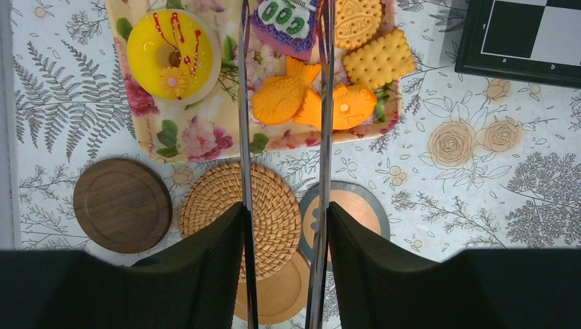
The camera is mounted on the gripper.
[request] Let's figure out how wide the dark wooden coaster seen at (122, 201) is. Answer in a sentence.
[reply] It's about 90 mm across.
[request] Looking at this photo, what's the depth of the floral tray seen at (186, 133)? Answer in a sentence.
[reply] I'd estimate 250 mm.
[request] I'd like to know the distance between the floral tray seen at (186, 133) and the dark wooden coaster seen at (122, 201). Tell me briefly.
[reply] About 86 mm.
